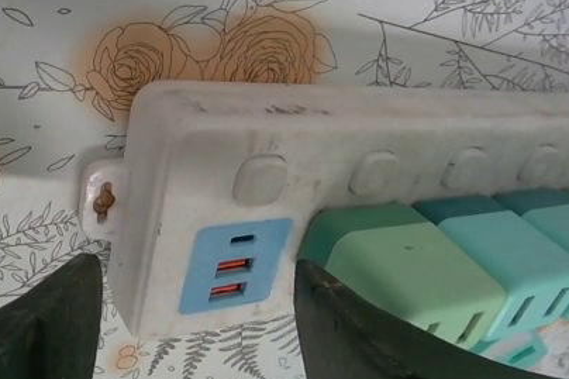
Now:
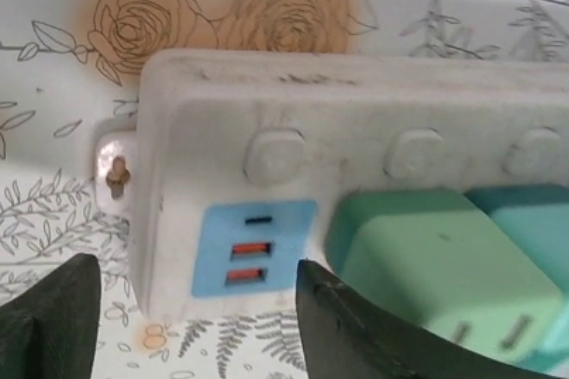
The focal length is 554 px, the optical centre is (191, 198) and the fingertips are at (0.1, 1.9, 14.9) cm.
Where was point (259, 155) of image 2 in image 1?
[249, 180]
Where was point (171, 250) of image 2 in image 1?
[164, 271]
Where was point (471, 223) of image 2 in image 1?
[425, 233]
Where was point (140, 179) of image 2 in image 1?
[130, 205]
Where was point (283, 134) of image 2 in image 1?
[270, 160]
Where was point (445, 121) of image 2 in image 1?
[400, 144]
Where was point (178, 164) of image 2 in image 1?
[177, 190]
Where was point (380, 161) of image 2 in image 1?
[347, 181]
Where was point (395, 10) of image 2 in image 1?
[352, 53]
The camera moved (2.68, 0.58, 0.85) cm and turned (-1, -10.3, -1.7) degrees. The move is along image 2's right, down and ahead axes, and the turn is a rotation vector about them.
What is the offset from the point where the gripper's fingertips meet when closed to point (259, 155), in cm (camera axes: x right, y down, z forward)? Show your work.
Match in image 1: (249, 180)
Lens distortion: small
With the camera's turn undone = (249, 180) rotated by (1, 10.3, 1.7) degrees = (354, 173)
Disparity in x = 354 - 259 = 95 px
Pixels from centre = 354 - 191 = 163 px
Depth = (focal length * move right - pixels from centre * move ahead) / disparity = (554 * 2.68 - 163 * 0.85) / 95 = (1484.72 - 138.55) / 95 = 1346.17 / 95 = 14.2 cm
Right of the camera = (x - centre x) * depth / focal length = (259 - 191) * 14.2 / 554 = 1.7 cm
Down from the camera = (y - centre y) * depth / focal length = (155 - 198) * 14.2 / 554 = -1.1 cm
Offset = (right, down, depth) - fingertips = (1.7, -1.1, 14.2) - (0.1, 1.9, 14.9) = (1.6, -3.0, -0.7) cm
If I closed now, would that point be between the fingertips? no
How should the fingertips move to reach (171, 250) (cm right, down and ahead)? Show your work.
Match in image 1: (164, 271)
Lens distortion: small
With the camera's turn undone = (164, 271) rotated by (1, 10.3, 1.7) degrees = (262, 262)
Disparity in x = 262 - 171 = 91 px
Pixels from centre = 262 - 191 = 71 px
Depth = (focal length * move right - pixels from centre * move ahead) / disparity = (554 * 2.68 - 71 * 0.85) / 91 = (1484.72 - 60.35) / 91 = 1424.37 / 91 = 15.7 cm
Right of the camera = (x - centre x) * depth / focal length = (171 - 191) * 15.7 / 554 = -0.6 cm
Down from the camera = (y - centre y) * depth / focal length = (250 - 198) * 15.7 / 554 = 1.5 cm
Offset = (right, down, depth) - fingertips = (-0.6, 1.5, 15.7) - (0.1, 1.9, 14.9) = (-0.7, -0.4, 0.8) cm
If I closed now, would that point be between the fingertips? maybe
